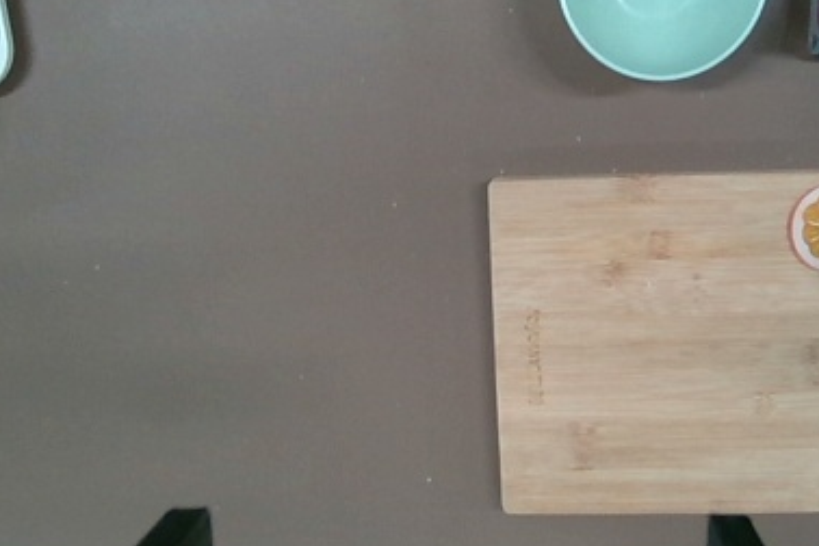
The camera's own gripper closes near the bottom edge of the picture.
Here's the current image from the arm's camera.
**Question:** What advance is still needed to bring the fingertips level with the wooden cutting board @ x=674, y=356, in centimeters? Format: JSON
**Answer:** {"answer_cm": 39.4}

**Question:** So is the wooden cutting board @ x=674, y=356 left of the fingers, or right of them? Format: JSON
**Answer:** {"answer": "right"}

